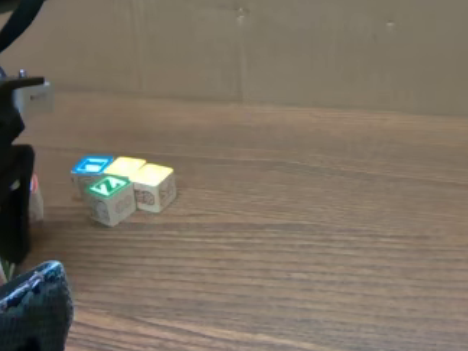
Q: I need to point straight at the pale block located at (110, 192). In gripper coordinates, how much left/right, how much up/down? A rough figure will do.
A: Left: 16 cm and down: 15 cm
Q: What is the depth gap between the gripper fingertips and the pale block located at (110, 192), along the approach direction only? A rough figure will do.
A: Around 26 cm
